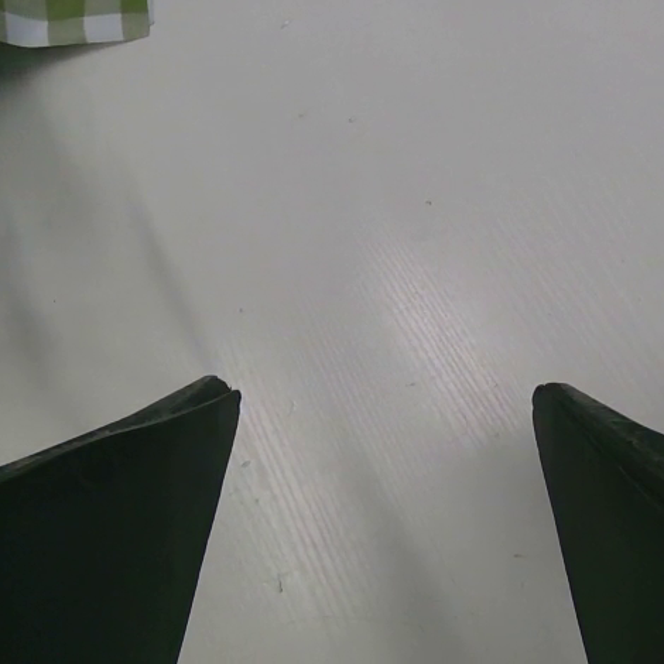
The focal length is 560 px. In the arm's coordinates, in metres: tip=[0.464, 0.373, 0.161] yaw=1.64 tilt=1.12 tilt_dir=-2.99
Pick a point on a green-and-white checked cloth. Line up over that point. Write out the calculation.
Green-and-white checked cloth: at (17, 14)
Where the gripper would land: (434, 429)
Gap right in the image ≈ -0.274 m
Gap up in the image ≈ 0.272 m
Image right, in the arm's axes = (cos(yaw), sin(yaw)) = (cos(1.64), sin(1.64)) = (-0.069, 0.998)
Image up, in the arm's axes = (-sin(yaw), cos(yaw)) = (-0.998, -0.069)
Move = gap right × image right + gap up × image up = -0.274 × (-0.069, 0.998) + 0.272 × (-0.998, -0.069) = (-0.253, -0.292) m
Target = tip + move = (0.464, 0.373) + (-0.253, -0.292) = (0.211, 0.081) m
Distance to move = √((-0.253)² + (-0.292)²) = 0.386 m
Lined up already (within 0.02 m)? 0.386 ≥ 0.02, so no
